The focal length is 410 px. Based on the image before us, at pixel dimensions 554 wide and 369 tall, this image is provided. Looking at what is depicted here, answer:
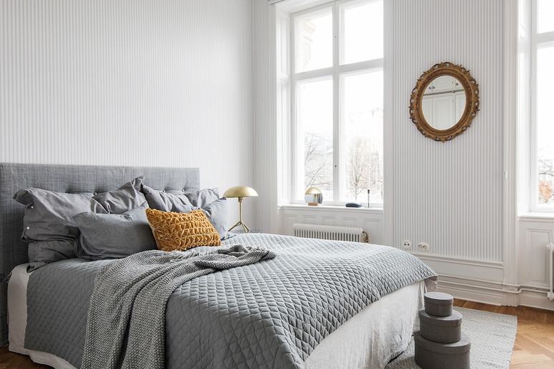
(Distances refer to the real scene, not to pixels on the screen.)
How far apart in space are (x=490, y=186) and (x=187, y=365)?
272cm

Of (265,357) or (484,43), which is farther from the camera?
(484,43)

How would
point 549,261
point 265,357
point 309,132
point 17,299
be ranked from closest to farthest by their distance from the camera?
point 265,357 < point 17,299 < point 549,261 < point 309,132

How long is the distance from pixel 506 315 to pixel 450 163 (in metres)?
1.25

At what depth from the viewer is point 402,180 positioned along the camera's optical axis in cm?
365

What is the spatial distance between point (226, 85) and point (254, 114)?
1.68ft

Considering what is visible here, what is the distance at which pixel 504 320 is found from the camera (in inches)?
111

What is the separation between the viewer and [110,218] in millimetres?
2493

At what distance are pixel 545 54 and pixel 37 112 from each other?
390 cm

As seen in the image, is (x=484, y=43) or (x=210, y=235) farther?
(x=484, y=43)

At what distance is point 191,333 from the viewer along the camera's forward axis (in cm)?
150

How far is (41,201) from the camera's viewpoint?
251 cm

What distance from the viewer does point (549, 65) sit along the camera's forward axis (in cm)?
330

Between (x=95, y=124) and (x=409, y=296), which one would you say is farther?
(x=95, y=124)

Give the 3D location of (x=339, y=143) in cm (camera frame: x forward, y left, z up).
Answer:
(431, -66, 43)

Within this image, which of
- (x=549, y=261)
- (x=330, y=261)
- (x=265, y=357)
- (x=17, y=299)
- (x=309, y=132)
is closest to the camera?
(x=265, y=357)

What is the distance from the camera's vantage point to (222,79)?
13.9ft

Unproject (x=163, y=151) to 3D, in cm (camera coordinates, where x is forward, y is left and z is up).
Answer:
(360, 98, 29)

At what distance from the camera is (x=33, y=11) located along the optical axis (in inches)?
109

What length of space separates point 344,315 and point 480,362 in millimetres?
1054

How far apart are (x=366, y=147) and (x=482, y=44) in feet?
4.65

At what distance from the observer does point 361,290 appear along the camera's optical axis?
188 cm

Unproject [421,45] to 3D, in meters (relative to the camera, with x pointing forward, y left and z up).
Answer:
(3.54, -1.27, 1.22)
